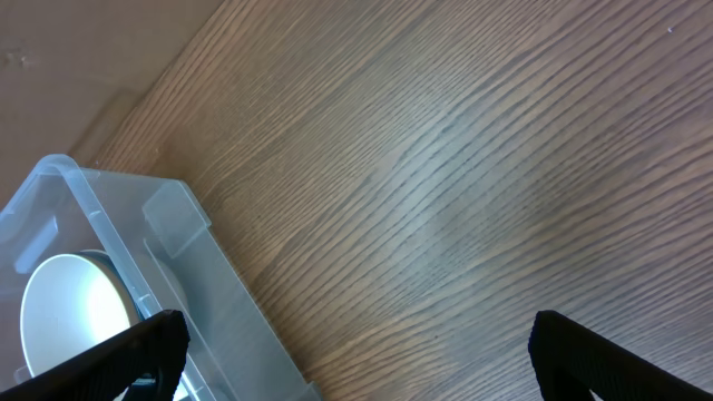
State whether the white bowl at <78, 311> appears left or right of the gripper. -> Left, as far as I can tell.
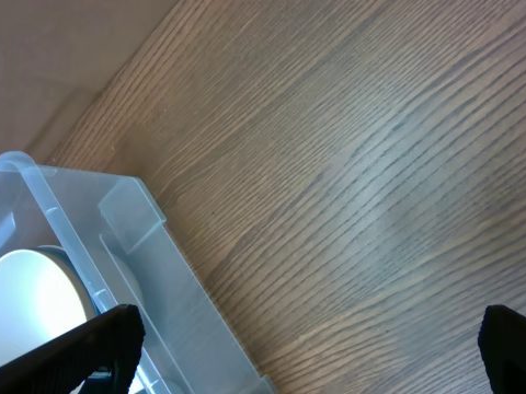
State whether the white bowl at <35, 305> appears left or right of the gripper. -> Left, as far as I can tell.
